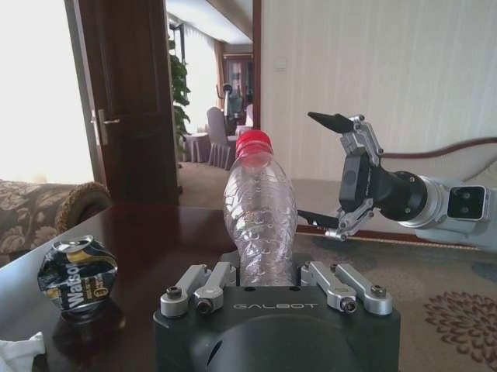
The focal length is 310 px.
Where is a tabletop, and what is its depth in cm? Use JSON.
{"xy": [154, 240], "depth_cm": 66.7}
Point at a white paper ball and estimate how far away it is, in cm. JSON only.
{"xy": [17, 353], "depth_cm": 33.8}
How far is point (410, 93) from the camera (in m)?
2.30
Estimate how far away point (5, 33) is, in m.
1.96
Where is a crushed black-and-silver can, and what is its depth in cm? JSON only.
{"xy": [77, 273], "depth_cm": 43.9}
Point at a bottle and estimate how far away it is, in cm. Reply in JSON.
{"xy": [260, 214], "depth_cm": 19.1}
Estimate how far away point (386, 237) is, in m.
2.14
